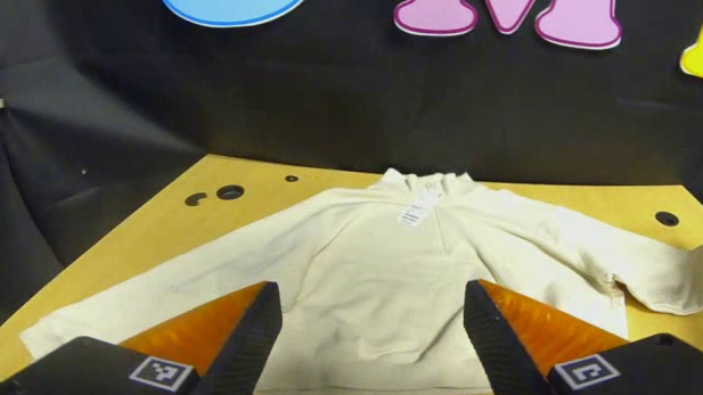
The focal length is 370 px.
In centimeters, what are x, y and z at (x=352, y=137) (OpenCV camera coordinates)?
(0.2, -12.4, 65.4)

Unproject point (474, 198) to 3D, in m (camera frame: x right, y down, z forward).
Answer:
(0.214, 0.008, 0.614)

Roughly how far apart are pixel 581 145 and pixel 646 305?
35.1 centimetres

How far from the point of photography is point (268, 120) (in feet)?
2.160

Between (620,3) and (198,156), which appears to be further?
(198,156)

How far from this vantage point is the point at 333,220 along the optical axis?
578 millimetres

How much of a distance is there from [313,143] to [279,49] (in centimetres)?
22.3

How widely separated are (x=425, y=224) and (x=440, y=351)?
252mm

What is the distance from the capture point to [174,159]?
0.779m

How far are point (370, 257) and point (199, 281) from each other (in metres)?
0.241

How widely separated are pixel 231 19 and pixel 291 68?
13.6 cm

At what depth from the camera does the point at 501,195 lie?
596 mm

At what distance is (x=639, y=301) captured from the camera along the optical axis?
0.346m

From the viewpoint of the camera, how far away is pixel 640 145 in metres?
0.519

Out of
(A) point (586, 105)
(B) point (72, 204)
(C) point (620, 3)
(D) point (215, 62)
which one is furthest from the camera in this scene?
(B) point (72, 204)

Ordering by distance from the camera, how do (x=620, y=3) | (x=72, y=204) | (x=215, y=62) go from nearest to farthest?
(x=620, y=3) → (x=215, y=62) → (x=72, y=204)

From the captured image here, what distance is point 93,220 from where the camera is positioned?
0.733 metres

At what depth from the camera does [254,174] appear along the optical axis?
735 mm

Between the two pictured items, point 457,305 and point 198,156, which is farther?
point 198,156

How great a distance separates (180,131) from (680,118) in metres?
1.019

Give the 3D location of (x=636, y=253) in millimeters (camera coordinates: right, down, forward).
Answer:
(382, 112, 385)

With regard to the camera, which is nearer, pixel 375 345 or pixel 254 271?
pixel 375 345

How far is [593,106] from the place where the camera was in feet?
1.602
